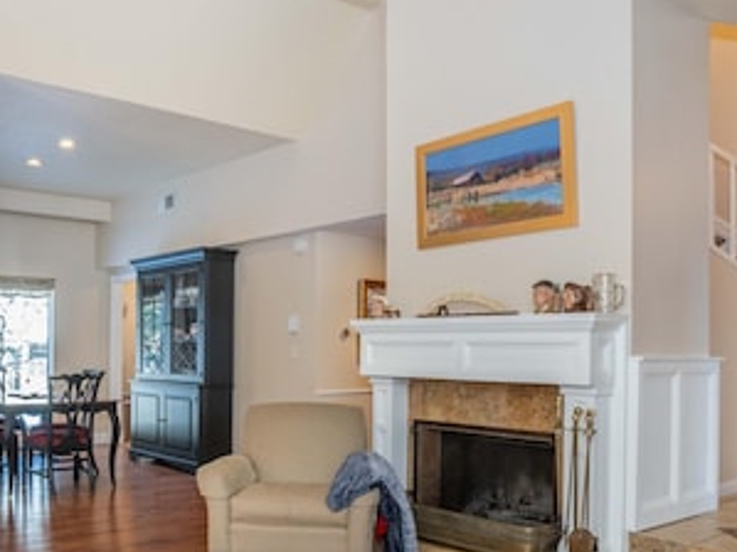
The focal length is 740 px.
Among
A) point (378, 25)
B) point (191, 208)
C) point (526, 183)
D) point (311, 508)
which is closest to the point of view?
point (311, 508)

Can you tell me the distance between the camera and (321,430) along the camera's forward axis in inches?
160

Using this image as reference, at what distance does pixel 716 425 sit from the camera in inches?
177

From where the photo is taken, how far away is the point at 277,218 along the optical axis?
660cm

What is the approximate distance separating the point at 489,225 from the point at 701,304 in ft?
3.94

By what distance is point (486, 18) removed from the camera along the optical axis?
15.1 feet

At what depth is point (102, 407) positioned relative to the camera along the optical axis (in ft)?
19.6

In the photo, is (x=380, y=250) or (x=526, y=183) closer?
(x=526, y=183)

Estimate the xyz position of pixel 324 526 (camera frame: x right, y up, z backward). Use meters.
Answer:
(-0.23, -1.23, -3.55)

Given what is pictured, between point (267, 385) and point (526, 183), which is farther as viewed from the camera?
point (267, 385)

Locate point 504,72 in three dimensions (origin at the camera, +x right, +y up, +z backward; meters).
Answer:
(0.70, 1.12, -4.52)

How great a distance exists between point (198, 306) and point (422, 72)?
127 inches

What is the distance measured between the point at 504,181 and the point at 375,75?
193cm

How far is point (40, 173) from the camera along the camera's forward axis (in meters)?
7.13

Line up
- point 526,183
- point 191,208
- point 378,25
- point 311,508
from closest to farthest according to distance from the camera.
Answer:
point 311,508, point 526,183, point 378,25, point 191,208

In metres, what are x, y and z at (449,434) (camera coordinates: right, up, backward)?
(0.46, -0.98, -4.60)

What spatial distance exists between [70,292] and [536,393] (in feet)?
19.9

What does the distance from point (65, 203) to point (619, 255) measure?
248 inches

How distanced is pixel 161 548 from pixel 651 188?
10.8 ft

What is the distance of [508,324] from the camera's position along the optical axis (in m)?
3.99

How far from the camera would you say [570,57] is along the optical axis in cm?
427

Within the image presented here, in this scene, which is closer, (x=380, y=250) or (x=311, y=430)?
(x=311, y=430)

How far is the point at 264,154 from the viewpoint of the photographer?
267 inches
